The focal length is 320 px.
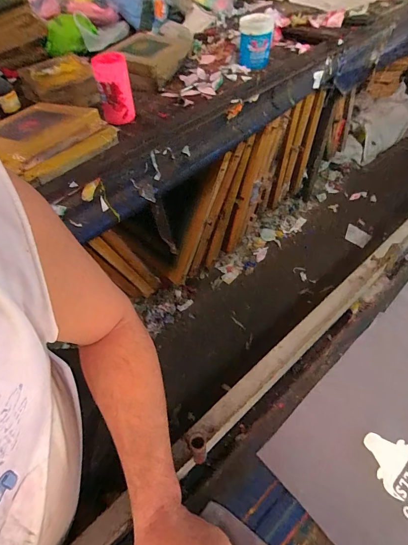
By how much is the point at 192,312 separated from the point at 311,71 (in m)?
1.153

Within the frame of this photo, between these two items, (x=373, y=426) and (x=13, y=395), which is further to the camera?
(x=373, y=426)

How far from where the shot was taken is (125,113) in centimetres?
94.2

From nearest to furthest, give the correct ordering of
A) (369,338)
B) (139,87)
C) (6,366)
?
1. (6,366)
2. (369,338)
3. (139,87)

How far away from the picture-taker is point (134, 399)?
38.0 cm

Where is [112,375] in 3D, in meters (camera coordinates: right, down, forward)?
(-0.114, 0.126, 0.388)

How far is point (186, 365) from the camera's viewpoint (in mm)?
1482

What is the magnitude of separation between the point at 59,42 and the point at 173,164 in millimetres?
814

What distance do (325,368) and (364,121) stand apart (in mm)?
2305

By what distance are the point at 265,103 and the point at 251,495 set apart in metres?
1.188

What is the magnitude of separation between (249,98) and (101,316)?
0.973 m

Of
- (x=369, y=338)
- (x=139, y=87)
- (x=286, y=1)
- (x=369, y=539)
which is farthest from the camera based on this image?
(x=286, y=1)

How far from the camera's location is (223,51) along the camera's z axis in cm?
125.1

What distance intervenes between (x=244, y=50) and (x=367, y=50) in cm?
58.9

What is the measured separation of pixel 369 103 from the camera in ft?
7.943

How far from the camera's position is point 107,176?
2.993 ft

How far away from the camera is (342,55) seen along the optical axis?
4.425 feet

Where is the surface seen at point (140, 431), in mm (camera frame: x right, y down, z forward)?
(-75, 185, 368)

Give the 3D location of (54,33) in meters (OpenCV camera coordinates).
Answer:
(-0.608, -0.966, 1.276)

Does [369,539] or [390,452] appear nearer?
[369,539]

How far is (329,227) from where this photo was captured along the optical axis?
1.958m

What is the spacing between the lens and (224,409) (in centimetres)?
49.8

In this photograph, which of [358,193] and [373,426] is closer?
[373,426]
